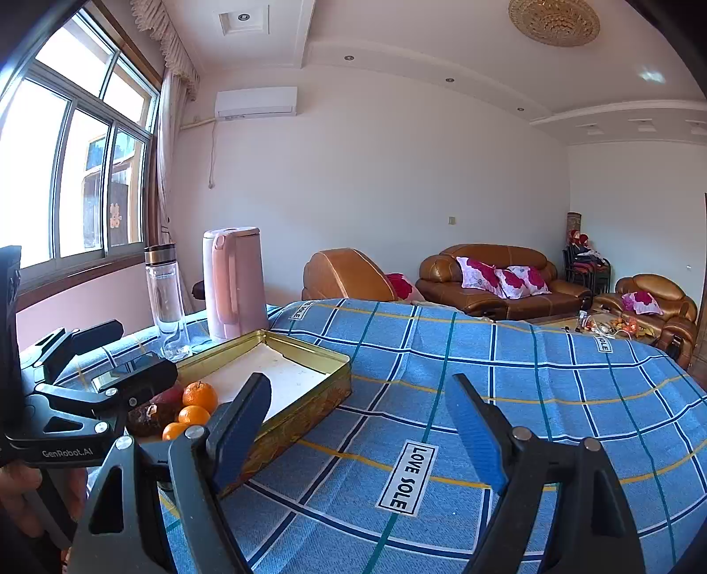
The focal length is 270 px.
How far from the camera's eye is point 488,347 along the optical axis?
411mm

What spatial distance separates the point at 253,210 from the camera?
91.95 inches

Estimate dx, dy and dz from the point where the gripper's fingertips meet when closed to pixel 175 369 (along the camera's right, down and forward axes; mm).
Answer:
(-108, 2, 2)

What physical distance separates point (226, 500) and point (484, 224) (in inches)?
134.99

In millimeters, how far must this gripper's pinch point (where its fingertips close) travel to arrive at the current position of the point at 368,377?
287

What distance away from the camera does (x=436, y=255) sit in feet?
9.166

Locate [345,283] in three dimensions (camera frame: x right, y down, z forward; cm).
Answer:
(-5.6, -10.6, 141.5)

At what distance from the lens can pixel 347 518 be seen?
174 mm

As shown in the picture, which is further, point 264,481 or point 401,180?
point 401,180

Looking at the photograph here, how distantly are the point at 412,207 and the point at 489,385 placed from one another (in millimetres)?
2637

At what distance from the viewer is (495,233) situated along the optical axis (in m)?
2.995

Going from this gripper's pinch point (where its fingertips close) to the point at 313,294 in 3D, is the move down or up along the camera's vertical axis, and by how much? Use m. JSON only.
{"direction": "up", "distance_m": 0.106}

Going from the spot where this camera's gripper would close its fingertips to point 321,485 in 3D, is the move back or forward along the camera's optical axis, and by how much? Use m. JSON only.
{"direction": "forward", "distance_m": 0.079}

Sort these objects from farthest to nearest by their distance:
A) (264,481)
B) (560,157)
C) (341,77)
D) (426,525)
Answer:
(560,157) > (341,77) > (264,481) > (426,525)

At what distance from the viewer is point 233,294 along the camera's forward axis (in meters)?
0.468

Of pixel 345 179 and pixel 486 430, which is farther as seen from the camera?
pixel 345 179

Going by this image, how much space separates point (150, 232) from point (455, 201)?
3.101 metres

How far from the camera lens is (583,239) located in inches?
112.76

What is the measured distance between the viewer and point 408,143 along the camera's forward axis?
2.504 meters

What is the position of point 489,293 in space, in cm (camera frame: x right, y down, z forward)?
(117.6, -9.1, 220.4)

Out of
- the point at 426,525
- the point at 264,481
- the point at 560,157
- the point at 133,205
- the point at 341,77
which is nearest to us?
the point at 426,525

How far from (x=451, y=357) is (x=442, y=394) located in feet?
0.276

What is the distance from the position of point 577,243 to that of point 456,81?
2727 mm

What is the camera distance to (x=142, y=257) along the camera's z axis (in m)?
1.544

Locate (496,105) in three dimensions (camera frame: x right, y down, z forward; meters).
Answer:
(1.869, -2.653, 2.539)

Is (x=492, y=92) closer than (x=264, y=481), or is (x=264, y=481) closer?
(x=264, y=481)

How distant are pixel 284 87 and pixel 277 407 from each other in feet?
8.989
